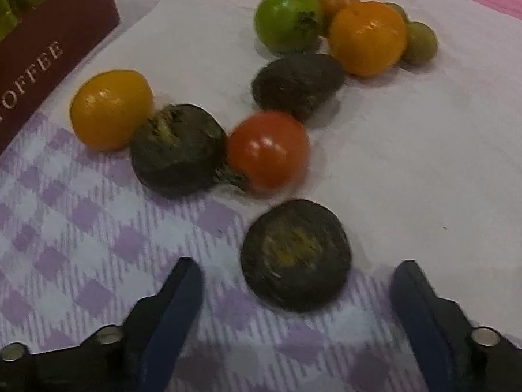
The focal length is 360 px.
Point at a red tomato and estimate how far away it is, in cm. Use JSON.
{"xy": [270, 146], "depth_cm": 12.2}
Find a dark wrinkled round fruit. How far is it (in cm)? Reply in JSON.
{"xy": [296, 256], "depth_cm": 10.5}
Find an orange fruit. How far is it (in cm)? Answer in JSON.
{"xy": [113, 102], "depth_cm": 13.0}
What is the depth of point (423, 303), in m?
0.090
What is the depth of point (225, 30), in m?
0.197
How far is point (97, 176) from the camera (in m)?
0.140
